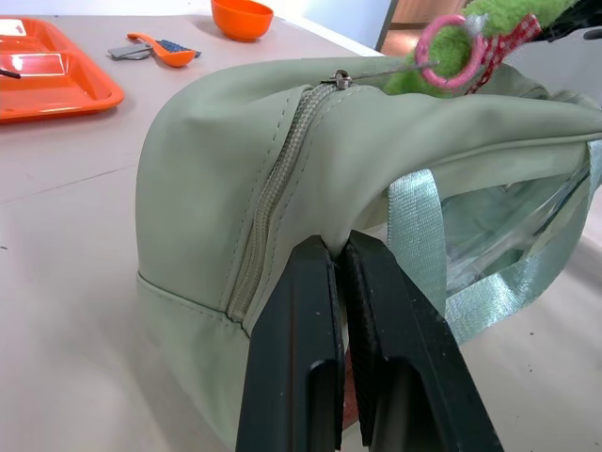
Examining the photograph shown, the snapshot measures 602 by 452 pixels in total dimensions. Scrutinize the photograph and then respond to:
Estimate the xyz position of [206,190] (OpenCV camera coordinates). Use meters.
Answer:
(-0.031, -0.012, 0.122)

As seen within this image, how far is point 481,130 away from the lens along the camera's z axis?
0.12 m

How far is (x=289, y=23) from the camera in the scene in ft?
2.79

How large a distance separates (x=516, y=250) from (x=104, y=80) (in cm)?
40.5

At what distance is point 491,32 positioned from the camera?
122mm

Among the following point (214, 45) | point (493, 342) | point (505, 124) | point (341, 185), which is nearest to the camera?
point (341, 185)

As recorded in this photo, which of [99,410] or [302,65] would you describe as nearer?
[302,65]

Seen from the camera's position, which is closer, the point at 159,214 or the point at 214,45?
the point at 159,214

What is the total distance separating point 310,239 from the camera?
9.7 cm

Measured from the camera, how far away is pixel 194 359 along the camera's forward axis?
147 millimetres

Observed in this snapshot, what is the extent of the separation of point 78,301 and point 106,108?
0.24 m

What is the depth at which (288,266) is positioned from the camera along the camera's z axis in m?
0.08

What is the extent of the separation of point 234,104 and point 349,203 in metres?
0.05

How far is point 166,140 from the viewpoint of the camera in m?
0.12

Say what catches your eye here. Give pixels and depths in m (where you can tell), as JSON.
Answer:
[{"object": "metal zipper slider", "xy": [340, 79], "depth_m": 0.111}, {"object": "pink ring", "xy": [447, 62]}]

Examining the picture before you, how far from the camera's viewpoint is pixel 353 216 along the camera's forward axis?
0.307 feet

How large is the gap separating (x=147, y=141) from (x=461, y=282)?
16.7 cm

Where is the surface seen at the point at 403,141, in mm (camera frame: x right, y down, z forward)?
(28, -23, 100)
